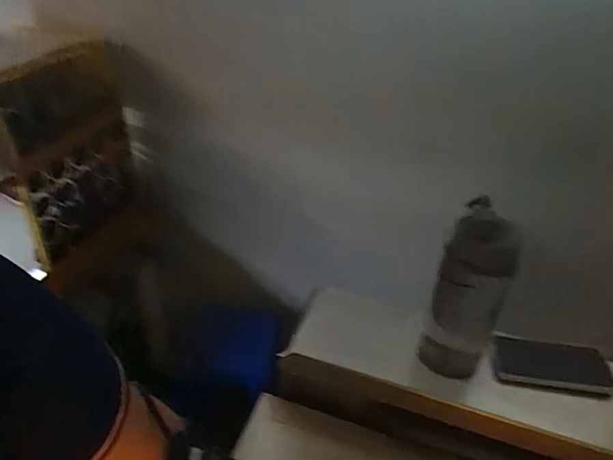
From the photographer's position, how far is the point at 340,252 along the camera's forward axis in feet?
4.826

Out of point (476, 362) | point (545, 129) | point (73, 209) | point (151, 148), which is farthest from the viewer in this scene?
point (151, 148)

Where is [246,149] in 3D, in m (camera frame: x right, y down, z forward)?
(-0.174, -0.235, 1.402)

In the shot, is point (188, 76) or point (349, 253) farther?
point (349, 253)

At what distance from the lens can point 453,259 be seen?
1.971 ft

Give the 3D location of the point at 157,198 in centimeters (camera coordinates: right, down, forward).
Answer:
(-47.3, -9.9, 153.1)

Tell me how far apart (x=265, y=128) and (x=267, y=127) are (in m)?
0.020

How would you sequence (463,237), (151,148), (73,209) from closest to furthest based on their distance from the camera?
(463,237), (73,209), (151,148)

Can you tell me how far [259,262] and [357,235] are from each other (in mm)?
432

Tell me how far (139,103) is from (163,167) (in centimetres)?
21.4

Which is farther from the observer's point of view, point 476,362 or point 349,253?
point 349,253

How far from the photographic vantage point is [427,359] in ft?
2.278

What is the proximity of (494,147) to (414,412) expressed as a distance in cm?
53.0

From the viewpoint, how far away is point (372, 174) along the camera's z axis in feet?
3.861

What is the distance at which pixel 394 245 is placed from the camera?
1.400m

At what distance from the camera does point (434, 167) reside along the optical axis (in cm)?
106.0

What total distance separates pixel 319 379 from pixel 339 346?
57 mm

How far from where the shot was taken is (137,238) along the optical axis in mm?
1529

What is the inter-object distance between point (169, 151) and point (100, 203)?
256mm

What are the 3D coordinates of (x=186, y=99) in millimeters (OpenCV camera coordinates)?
(-334, -364, 1345)

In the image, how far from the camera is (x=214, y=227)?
1667mm

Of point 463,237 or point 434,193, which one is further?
point 434,193

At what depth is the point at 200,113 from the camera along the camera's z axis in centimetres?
136.7
